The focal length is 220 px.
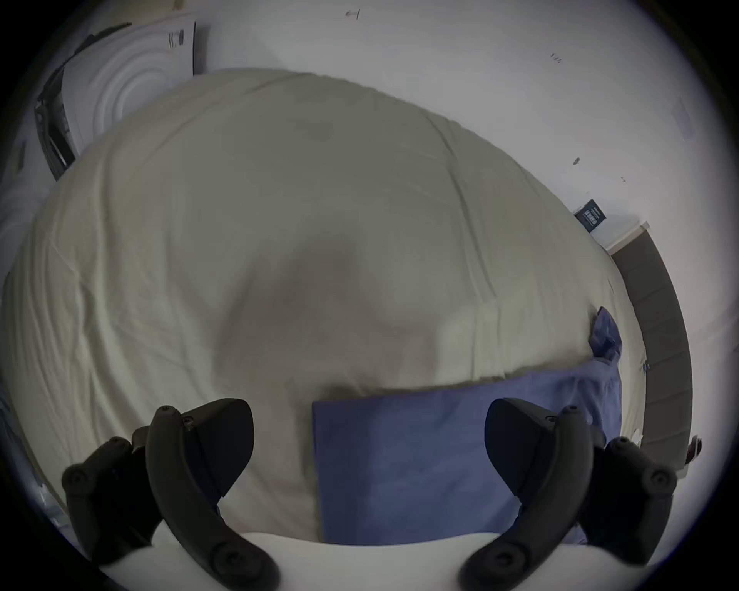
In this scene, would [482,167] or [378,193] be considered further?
[482,167]

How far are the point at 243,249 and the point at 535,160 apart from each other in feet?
3.268

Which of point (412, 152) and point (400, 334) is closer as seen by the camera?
point (400, 334)

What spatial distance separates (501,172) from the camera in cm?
40.4

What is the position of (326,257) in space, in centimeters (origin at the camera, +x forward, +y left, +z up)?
(16.5, 3.3, 3.0)

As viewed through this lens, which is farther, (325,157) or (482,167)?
(482,167)

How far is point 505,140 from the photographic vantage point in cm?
56.6

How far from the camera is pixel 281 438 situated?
0.106 m

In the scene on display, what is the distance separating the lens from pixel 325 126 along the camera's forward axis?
10.09 inches

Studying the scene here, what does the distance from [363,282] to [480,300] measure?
11.7 centimetres

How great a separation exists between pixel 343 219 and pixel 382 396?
0.148 metres

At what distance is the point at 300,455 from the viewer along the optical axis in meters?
0.105

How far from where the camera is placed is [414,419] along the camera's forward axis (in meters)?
0.136

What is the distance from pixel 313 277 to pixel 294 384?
0.076m

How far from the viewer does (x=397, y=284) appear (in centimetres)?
17.4

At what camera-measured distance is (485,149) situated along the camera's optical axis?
46.4 cm

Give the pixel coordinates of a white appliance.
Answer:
[120, 80]

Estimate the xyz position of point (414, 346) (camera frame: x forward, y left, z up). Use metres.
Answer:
(0.157, -0.033, -0.037)
